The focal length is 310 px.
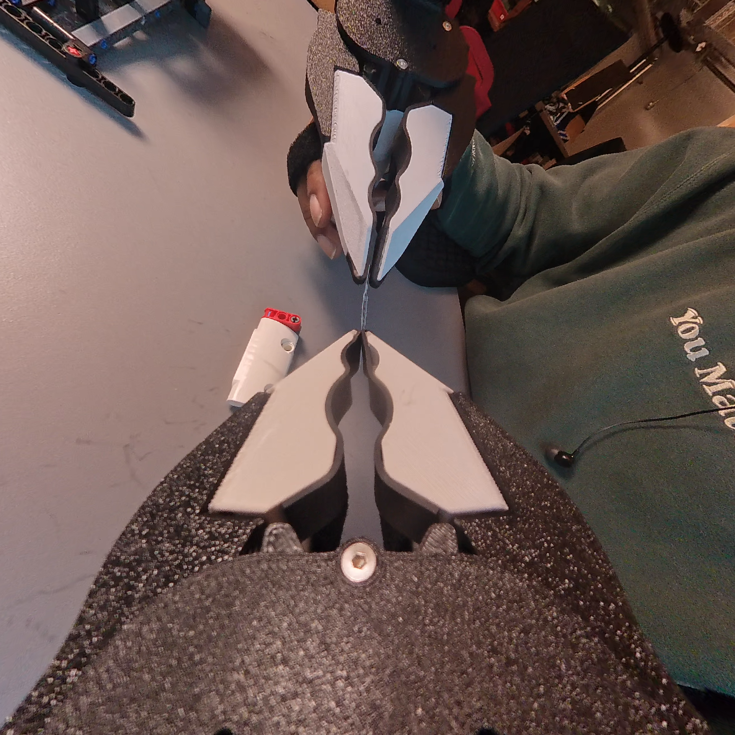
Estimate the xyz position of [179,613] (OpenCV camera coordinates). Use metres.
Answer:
(-0.028, 0.037, 0.046)

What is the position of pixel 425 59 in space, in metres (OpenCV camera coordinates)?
(0.030, -0.159, 0.159)

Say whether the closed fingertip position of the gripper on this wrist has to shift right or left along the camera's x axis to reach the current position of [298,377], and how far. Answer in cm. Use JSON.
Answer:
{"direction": "left", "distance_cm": 2.3}

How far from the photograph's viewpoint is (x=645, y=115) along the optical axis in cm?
423.3

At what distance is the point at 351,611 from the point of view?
0.153 ft

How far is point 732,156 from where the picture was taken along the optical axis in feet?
0.820

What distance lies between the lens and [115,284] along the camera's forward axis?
0.482 ft

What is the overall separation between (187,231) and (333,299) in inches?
4.07

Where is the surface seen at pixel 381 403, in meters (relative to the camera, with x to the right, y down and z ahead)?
(0.005, 0.012, 0.104)

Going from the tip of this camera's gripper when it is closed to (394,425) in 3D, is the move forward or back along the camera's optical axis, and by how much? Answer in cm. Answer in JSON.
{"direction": "back", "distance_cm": 6.7}

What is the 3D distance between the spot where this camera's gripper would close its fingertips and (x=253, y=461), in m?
0.091

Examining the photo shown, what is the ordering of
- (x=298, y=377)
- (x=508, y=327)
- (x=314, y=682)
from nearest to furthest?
(x=314, y=682) < (x=298, y=377) < (x=508, y=327)

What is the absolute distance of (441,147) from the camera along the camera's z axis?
15.8cm

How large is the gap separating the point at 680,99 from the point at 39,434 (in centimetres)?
676.7

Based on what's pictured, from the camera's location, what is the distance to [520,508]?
0.065 metres

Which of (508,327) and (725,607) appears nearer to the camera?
(725,607)

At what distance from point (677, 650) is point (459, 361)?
0.249 metres

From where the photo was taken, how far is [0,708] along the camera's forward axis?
89 millimetres

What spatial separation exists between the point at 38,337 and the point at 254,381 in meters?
0.084

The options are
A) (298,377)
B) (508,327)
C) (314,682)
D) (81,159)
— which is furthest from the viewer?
(508,327)

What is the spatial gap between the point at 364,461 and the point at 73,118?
0.816 feet

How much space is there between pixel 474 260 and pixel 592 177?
0.137 metres

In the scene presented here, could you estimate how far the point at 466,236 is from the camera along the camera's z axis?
352 millimetres

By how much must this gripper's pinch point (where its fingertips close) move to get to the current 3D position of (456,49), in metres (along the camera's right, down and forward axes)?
(0.047, -0.156, 0.013)

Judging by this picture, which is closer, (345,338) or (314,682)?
(314,682)

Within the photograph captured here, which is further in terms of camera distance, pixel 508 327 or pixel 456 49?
pixel 508 327

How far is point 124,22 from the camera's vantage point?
0.185 meters
